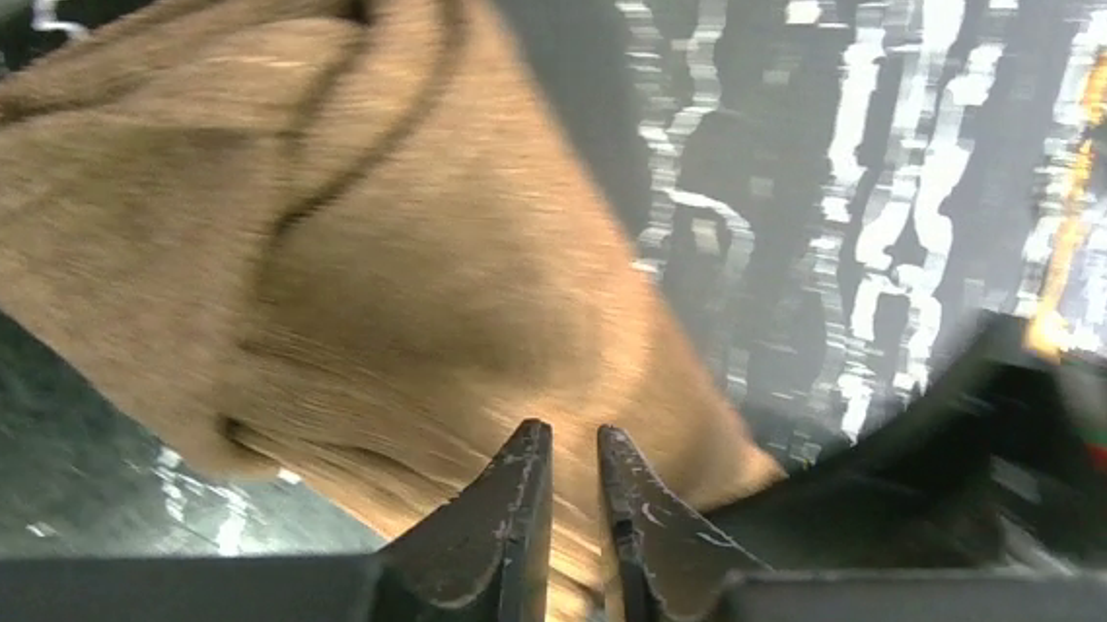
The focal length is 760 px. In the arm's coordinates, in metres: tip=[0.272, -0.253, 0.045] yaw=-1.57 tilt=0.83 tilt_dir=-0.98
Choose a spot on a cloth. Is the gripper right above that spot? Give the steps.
Cloth: pixel (288, 207)
Going straight down, the gripper lands at: (526, 407)
Offset right in the picture: about -0.042 m
Offset up in the picture: about 0.049 m
Picture right, in the arm's axes = (cos(yaw), sin(yaw)) = (cos(-1.57), sin(-1.57)) = (0.001, -1.000)
Picture up, in the arm's axes = (-sin(yaw), cos(yaw)) = (1.000, 0.001)
Move = offset right * picture right + offset up * picture up = -0.042 * (0.001, -1.000) + 0.049 * (1.000, 0.001) = (0.049, 0.042) m
Target = tip + move = (0.272, -0.253) + (0.049, 0.042) = (0.321, -0.211) m
Length of the move = sqrt(0.049^2 + 0.042^2) = 0.065 m
Lined up (within 0.02 m)? 0.065 >= 0.02, so no
